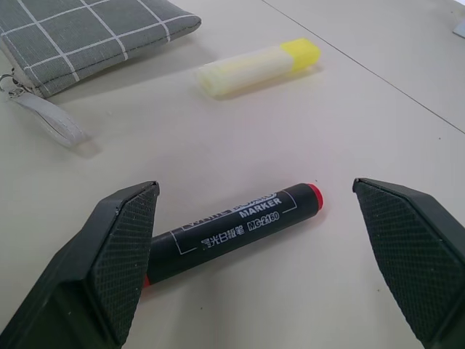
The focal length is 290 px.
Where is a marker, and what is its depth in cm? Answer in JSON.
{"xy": [232, 227], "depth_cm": 13.1}
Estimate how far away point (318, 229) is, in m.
0.15
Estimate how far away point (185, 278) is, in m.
0.13
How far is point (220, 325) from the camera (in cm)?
11.8
